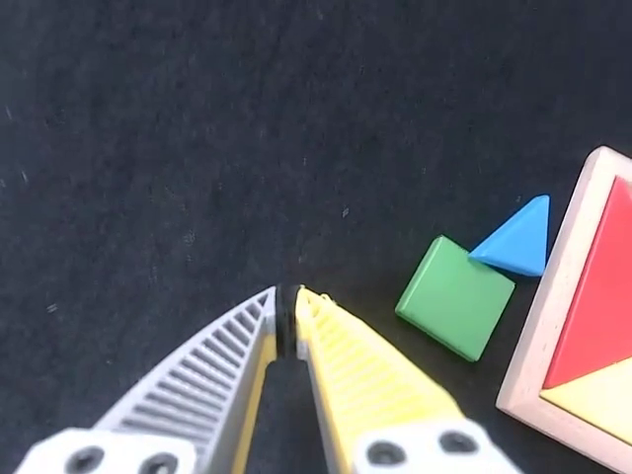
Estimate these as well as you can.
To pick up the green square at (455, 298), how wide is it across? 3.5 cm.
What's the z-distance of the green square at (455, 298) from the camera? 16.9 cm.
